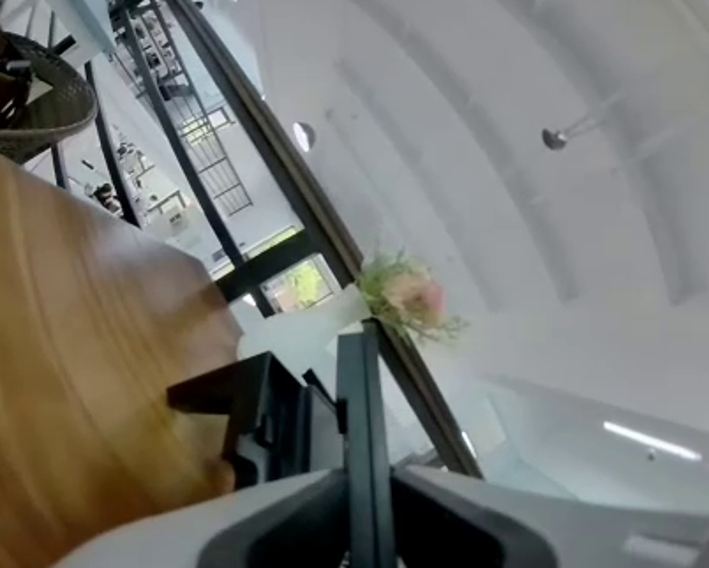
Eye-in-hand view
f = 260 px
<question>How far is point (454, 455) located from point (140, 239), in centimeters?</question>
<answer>79.9 centimeters</answer>
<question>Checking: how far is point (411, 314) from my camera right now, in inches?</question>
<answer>Approximately 15.4 inches.</answer>
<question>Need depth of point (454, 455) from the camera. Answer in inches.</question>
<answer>About 23.1 inches from the camera.</answer>
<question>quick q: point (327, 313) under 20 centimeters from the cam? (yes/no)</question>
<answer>No</answer>
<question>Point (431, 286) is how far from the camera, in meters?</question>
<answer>0.397 meters from the camera.</answer>
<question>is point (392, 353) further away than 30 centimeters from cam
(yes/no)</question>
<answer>Yes</answer>
